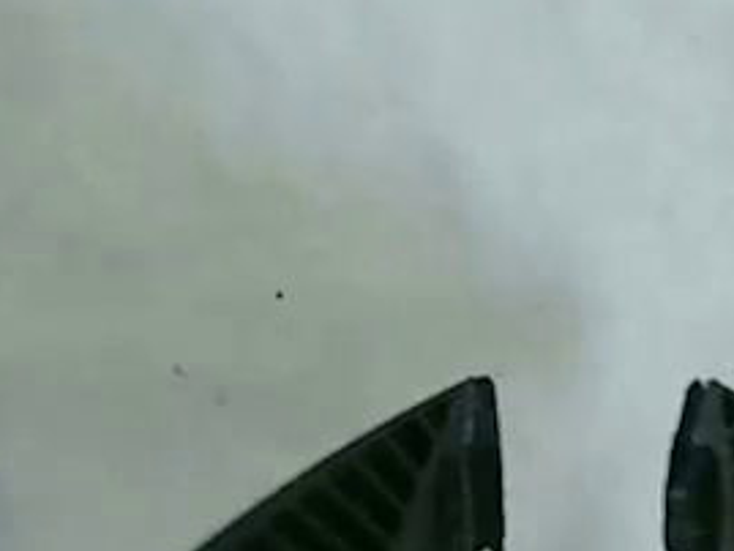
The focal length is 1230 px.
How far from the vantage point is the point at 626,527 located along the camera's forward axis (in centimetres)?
14.7

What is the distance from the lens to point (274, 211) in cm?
14.9

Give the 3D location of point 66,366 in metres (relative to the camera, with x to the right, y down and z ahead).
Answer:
(-0.036, 0.011, 0.158)

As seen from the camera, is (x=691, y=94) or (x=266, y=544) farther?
(x=691, y=94)

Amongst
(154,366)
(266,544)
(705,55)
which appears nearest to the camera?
(266,544)

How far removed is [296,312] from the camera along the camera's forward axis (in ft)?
0.495

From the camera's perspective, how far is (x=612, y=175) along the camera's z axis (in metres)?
0.140

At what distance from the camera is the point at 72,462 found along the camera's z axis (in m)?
0.160

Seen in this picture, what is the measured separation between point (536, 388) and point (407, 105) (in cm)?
3.7

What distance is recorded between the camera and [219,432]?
6.11 inches

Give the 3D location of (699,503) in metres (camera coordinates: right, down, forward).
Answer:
(0.032, 0.022, 0.115)

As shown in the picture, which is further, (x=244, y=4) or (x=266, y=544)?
(x=244, y=4)

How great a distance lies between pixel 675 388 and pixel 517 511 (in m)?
0.025

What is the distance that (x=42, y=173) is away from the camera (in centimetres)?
15.4

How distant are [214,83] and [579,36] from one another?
0.043 metres

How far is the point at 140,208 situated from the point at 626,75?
0.060 metres

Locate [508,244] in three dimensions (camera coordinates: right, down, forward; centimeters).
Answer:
(1.7, -0.4, 14.4)

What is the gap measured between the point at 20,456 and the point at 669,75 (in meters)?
0.092

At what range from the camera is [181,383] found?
15.5cm

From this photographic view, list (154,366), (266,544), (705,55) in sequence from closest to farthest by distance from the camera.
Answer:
1. (266,544)
2. (705,55)
3. (154,366)

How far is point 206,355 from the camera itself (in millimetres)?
154

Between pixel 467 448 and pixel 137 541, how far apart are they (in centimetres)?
5.7

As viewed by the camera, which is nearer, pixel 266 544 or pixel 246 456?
pixel 266 544
